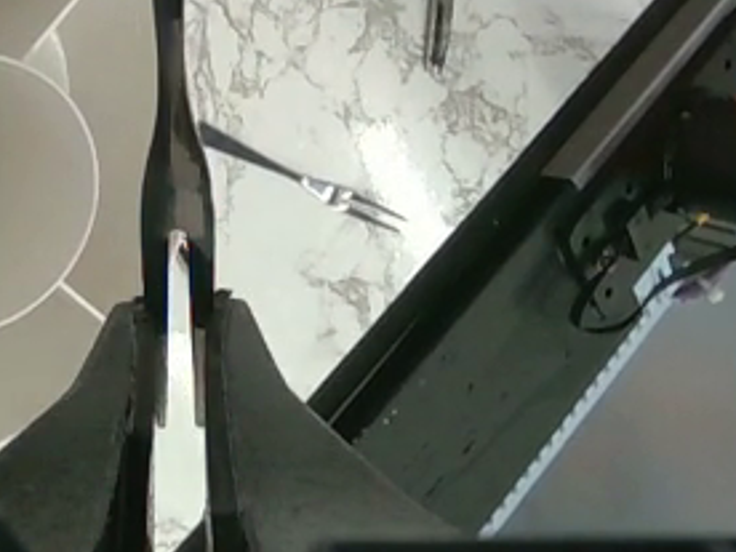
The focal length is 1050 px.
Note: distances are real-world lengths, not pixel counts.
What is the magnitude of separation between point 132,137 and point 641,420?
455 mm

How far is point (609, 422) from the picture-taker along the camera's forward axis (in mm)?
636

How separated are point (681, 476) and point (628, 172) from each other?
0.782 ft

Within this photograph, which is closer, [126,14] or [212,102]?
[126,14]

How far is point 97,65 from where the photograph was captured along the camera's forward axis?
275 millimetres

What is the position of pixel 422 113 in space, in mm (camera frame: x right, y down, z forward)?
(23, -72, 468)

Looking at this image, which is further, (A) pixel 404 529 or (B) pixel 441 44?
(B) pixel 441 44

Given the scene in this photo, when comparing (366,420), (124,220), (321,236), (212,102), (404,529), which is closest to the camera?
(404,529)

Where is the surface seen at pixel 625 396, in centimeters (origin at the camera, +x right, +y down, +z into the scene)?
(14.4, 6.7, 64.0)

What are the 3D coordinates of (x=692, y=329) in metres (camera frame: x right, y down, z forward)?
(0.191, 0.030, 0.672)

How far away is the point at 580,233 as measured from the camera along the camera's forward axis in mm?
556

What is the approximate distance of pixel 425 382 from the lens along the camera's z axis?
0.516m

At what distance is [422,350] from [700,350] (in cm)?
24.7

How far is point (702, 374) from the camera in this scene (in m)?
0.697

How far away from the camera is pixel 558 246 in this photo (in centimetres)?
55.7

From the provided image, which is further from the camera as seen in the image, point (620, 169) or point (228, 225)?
point (620, 169)

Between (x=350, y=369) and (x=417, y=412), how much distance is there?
0.052 m

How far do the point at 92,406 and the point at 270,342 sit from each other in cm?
34.4

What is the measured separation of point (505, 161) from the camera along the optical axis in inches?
20.37

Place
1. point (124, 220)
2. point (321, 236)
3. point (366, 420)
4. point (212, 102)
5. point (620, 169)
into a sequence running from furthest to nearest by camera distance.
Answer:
point (620, 169), point (366, 420), point (321, 236), point (212, 102), point (124, 220)

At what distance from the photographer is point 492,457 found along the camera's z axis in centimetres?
56.7

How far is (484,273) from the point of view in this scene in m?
0.531

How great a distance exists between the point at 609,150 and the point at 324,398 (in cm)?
20.3
